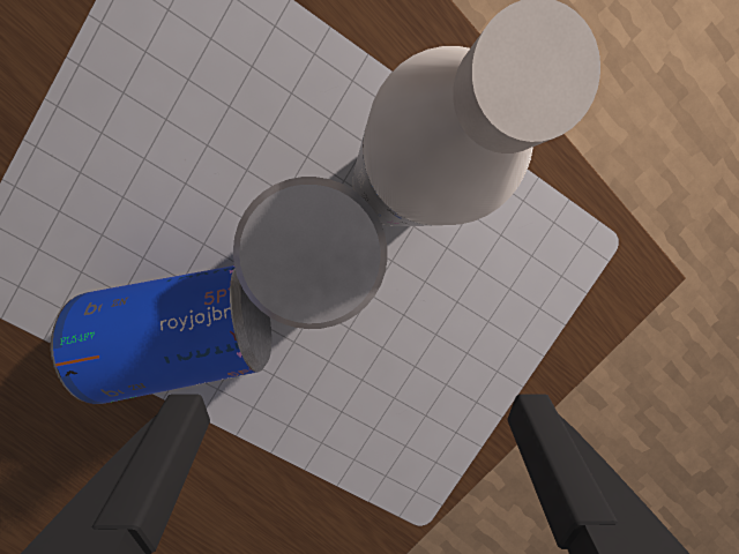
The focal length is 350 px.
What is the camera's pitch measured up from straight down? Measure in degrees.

About 9 deg.

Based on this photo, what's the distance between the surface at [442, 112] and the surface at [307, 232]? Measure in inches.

About 3.3 in.

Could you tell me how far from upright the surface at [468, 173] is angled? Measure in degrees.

About 28 deg.

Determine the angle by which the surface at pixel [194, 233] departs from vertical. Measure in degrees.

About 90 deg.

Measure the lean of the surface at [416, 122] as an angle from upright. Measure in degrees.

About 28 deg.

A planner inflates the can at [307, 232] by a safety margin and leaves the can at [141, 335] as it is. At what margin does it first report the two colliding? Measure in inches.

About 0.5 in.

